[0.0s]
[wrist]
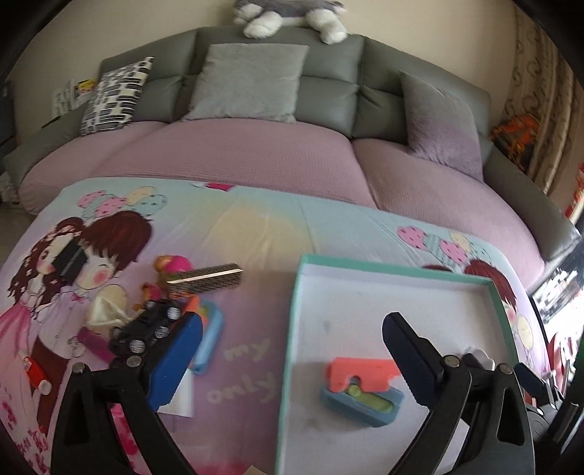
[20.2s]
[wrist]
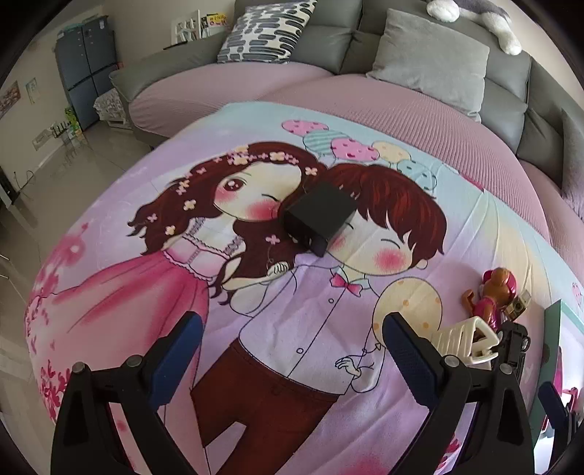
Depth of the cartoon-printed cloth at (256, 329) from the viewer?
About 147 mm

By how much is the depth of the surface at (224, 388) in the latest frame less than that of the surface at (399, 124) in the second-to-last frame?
577 mm

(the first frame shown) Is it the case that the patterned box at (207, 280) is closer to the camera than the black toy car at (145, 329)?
No

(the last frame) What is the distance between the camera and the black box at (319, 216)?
About 168 mm

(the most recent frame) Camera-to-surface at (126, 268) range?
About 166 mm

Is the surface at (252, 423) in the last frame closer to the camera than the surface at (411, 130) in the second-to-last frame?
Yes

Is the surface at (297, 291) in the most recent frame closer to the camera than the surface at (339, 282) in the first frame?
Yes

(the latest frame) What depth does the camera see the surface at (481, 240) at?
About 185 mm

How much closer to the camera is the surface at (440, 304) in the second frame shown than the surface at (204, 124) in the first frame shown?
439 mm

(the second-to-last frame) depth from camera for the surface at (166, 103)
About 743 mm

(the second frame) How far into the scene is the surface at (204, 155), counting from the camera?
About 245 mm

